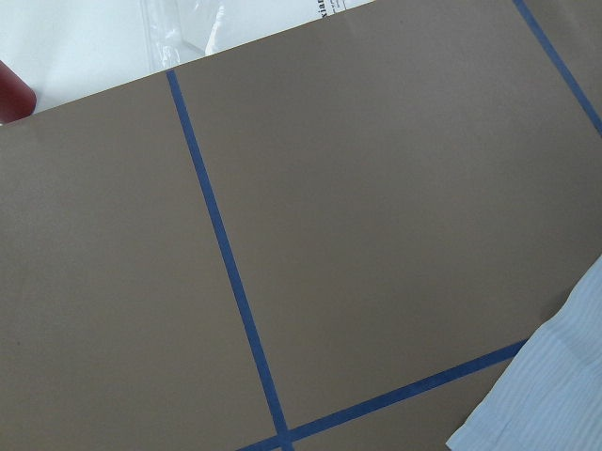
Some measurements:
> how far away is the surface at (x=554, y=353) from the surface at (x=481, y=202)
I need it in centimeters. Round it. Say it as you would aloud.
fifteen centimetres
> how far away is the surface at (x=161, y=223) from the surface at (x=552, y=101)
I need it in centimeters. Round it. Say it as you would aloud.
forty-two centimetres
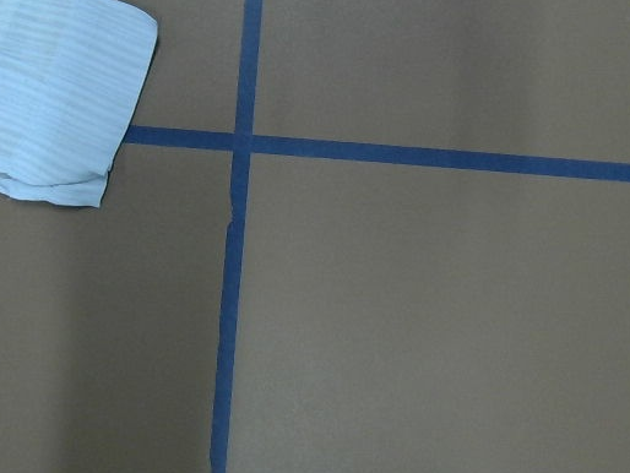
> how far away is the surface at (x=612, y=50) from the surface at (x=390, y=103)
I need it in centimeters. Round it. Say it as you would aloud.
thirteen centimetres
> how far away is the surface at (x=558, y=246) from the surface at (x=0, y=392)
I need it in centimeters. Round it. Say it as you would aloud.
thirty-three centimetres
